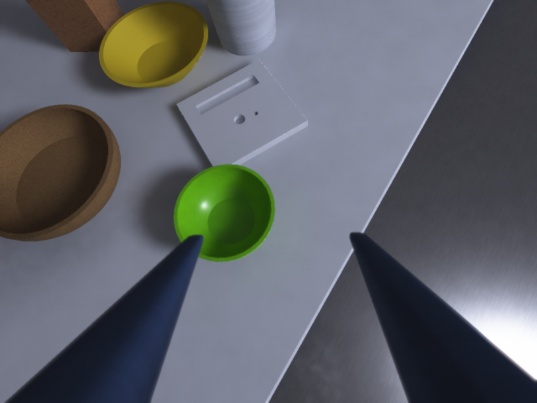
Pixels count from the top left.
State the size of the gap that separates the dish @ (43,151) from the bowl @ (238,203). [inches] 3 inches
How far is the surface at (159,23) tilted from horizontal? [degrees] 49°
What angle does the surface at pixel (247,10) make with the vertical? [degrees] 1°
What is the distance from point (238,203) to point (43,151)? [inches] 9 inches
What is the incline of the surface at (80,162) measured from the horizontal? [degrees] 0°
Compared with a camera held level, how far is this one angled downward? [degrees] 68°
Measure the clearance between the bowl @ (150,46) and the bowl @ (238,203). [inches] 4 inches
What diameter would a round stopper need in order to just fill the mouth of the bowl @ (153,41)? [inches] 4 inches
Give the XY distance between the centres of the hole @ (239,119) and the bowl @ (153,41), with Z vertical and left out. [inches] 5 inches
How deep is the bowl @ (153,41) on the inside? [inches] 1 inch
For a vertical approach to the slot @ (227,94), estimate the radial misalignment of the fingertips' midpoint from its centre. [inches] 8 inches
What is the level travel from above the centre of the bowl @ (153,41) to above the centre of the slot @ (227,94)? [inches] 4 inches
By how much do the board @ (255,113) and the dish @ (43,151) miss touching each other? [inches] 3 inches
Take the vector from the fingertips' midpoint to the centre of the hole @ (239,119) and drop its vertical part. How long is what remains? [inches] 6 inches
